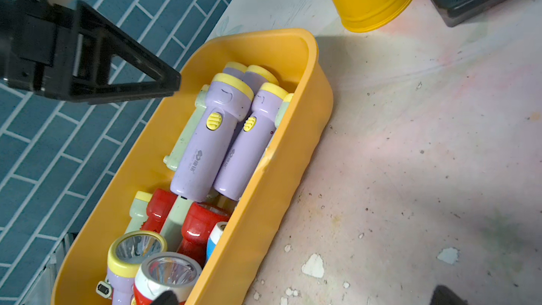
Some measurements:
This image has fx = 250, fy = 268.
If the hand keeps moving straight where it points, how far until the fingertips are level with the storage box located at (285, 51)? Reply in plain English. 9.1 inches ahead.
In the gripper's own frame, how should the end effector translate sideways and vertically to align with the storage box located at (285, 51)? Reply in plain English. You'd move 0.6 inches to the left and 2.2 inches up.
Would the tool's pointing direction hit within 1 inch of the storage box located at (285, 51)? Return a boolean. False
